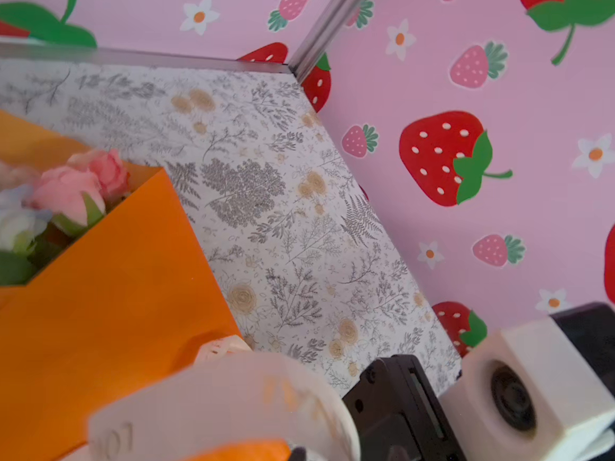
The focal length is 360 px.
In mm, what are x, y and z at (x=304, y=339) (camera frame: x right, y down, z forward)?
(-3, 146, 495)

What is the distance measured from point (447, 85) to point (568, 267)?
0.382 meters

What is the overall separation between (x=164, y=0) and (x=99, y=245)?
360 millimetres

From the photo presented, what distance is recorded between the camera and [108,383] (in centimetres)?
31.5

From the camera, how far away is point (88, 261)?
1.097 ft

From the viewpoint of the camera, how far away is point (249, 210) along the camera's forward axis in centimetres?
54.3

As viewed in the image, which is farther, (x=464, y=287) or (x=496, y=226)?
(x=464, y=287)

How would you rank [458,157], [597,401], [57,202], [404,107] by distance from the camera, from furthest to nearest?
[404,107] → [458,157] → [57,202] → [597,401]

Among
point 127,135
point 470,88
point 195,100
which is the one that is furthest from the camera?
point 470,88

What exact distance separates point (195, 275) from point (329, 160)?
1.320 feet

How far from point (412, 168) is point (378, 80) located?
0.180m

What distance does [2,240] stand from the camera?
29.9cm

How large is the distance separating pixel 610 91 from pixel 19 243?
736 mm

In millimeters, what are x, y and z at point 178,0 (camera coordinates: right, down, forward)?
(-174, -296, 549)

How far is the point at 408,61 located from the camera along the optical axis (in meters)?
0.688

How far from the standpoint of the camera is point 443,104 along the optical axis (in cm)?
66.2

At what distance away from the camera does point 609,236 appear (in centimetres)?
53.5

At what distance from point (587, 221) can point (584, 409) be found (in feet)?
2.037

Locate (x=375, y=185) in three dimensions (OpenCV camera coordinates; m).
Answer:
(0.158, -0.092, 0.804)

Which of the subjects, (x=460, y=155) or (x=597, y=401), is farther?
(x=460, y=155)

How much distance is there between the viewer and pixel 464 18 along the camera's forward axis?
1.993 feet

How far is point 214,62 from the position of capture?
65.7cm

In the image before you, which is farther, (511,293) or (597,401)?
(511,293)
